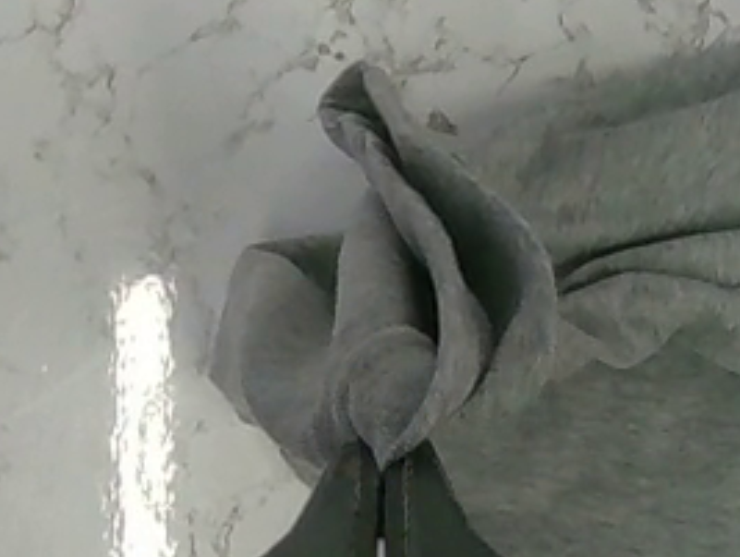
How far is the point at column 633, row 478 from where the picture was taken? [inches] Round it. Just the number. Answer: 13
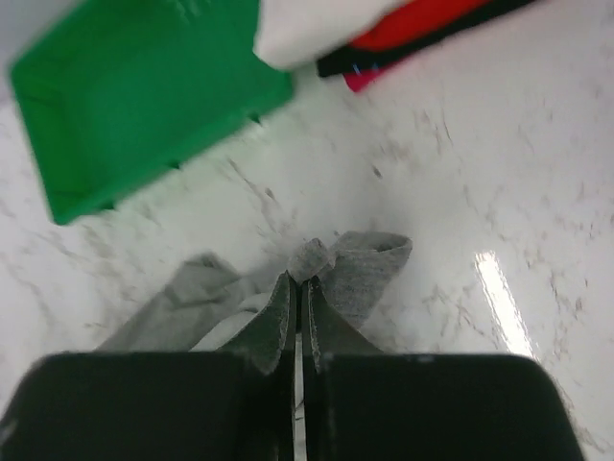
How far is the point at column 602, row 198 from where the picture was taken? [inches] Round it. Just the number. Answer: 13
